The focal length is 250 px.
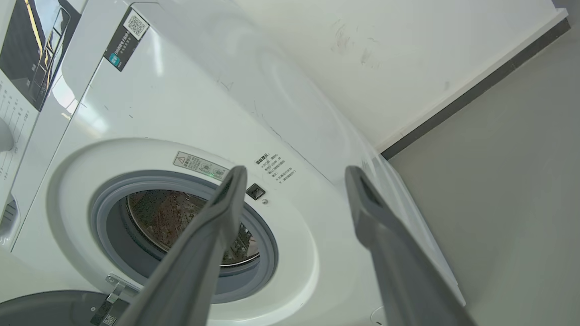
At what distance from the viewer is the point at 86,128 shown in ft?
1.041

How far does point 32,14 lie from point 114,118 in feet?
0.450

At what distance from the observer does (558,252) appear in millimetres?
424

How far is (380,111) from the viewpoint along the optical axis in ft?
2.963

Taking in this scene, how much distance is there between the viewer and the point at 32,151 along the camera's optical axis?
0.348m

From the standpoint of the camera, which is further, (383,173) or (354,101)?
(354,101)

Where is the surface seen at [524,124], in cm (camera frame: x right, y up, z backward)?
(62.7, 10.3, -63.3)

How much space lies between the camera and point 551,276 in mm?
412

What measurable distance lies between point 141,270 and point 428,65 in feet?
3.234

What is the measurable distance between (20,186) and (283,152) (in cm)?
43.7

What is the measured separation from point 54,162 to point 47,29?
0.188m

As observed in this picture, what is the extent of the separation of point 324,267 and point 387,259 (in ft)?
1.270

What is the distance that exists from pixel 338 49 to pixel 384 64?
0.164 m

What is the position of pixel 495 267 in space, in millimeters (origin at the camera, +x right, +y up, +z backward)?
(421, -215, -491)

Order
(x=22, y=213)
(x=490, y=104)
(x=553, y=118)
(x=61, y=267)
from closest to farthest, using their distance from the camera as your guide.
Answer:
(x=22, y=213), (x=61, y=267), (x=553, y=118), (x=490, y=104)

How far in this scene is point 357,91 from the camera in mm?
875

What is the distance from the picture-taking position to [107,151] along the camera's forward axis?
350 millimetres

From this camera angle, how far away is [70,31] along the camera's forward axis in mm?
260

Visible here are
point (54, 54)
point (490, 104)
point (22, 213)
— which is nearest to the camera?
point (54, 54)

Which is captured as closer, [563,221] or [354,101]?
[563,221]

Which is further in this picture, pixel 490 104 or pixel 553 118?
pixel 490 104

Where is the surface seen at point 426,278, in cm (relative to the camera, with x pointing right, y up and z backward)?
(3.5, -3.0, -6.3)

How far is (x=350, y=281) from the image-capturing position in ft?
1.454
